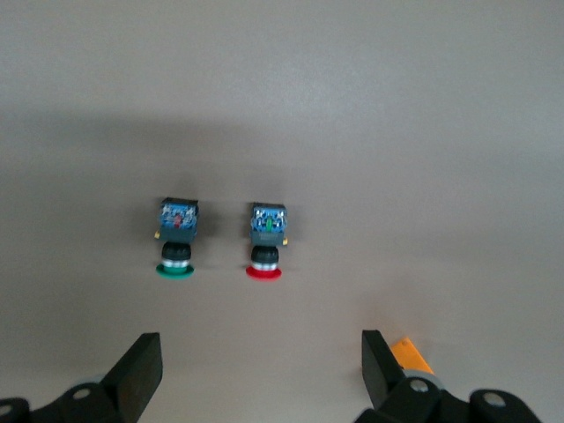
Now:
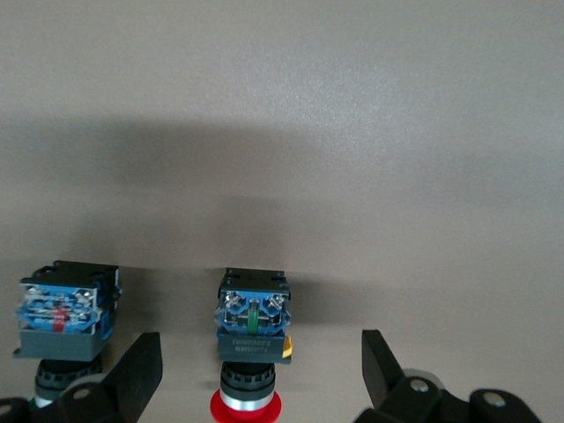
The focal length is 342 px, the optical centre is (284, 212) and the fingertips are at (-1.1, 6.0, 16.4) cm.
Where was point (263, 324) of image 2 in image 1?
[273, 227]
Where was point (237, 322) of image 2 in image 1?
[261, 225]
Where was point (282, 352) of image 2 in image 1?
[282, 241]
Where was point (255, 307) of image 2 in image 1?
[270, 218]
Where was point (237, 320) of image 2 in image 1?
[261, 224]
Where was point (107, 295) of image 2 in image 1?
[196, 212]
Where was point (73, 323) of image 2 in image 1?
[183, 224]
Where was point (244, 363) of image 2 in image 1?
[264, 246]
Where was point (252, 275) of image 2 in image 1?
[268, 204]
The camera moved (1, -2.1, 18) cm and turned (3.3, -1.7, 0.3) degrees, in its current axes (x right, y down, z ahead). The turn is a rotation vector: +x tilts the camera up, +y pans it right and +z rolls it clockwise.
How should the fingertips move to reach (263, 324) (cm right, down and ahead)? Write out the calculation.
In image 1: (273, 227)
Lens distortion: small
Corrected for the turn = (273, 227) rotated by (-3.3, 1.7, -0.3) degrees = (283, 247)
Parallax in y = 247 − 324 = -77 px
Pixels from centre = 247 − 212 = 35 px
Depth = (focal length × move down − pixels from centre × move ahead) ÷ parallax = (342 × (-2.1) − 35 × 18) ÷ (-77) = (-718.2 − 630) ÷ (-77) = -1348.2 ÷ (-77) = 17.5 cm
Right of the camera = (x − centre x) × depth ÷ focal length = (263 − 284) × 17.5 ÷ 342 = -1.1 cm
Down from the camera = (y − centre y) × depth ÷ focal length = (324 − 212) × 17.5 ÷ 342 = 5.7 cm
From the fingertips = (right, down, depth) − fingertips = (-1.1, 5.7, 17.5) − (-1.1, 6.0, 16.4) = (0.0, -0.3, 1.1) cm
Would closing now pinch that exact spot? maybe
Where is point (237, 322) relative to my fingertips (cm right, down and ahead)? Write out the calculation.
In image 1: (261, 225)
Lens distortion: small
Corrected for the turn = (261, 225) rotated by (-3.3, 1.7, -0.3) degrees = (271, 245)
Parallax in y = 245 − 322 = -77 px
Pixels from centre = 245 − 212 = 33 px
Depth = (focal length × move down − pixels from centre × move ahead) ÷ parallax = (342 × (-2.1) − 33 × 18) ÷ (-77) = (-718.2 − 594) ÷ (-77) = -1312.2 ÷ (-77) = 17.0 cm
Right of the camera = (x − centre x) × depth ÷ focal length = (237 − 284) × 17.0 ÷ 342 = -2.3 cm
Down from the camera = (y − centre y) × depth ÷ focal length = (322 − 212) × 17.0 ÷ 342 = 5.5 cm
From the fingertips = (right, down, depth) − fingertips = (-2.3, 5.5, 17.0) − (-1.1, 6.0, 16.4) = (-1.2, -0.5, 0.6) cm
Would closing now pinch that exact spot? maybe
